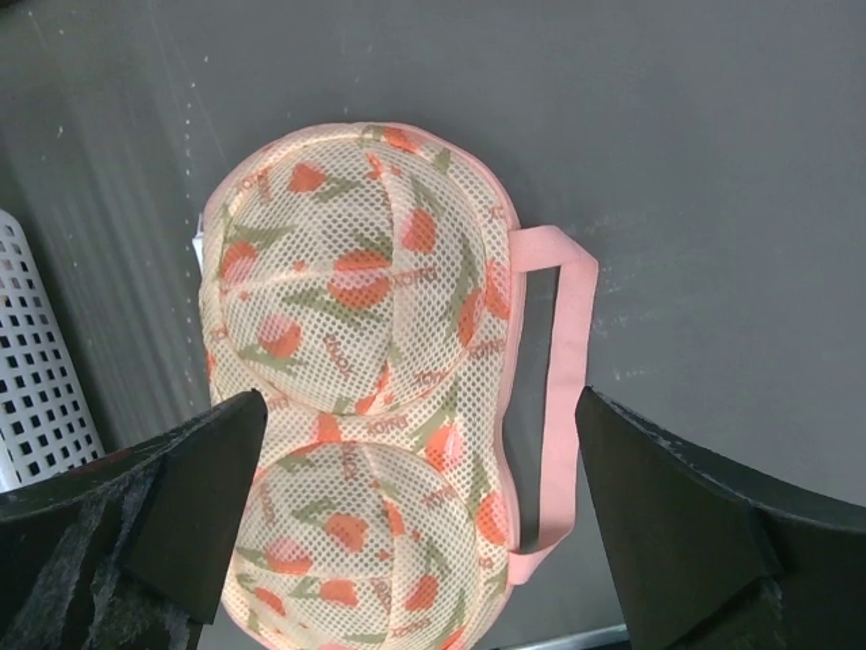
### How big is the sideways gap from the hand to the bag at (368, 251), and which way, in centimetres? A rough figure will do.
3 centimetres left

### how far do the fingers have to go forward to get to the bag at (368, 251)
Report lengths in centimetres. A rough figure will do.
11 centimetres

